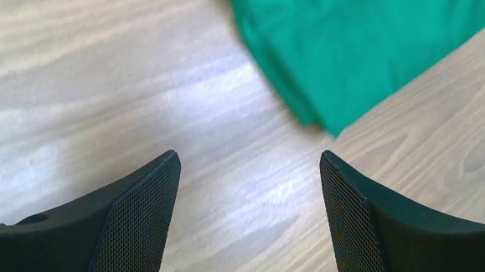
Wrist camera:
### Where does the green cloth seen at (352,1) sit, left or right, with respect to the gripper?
Right

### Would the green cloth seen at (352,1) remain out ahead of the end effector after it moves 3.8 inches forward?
Yes

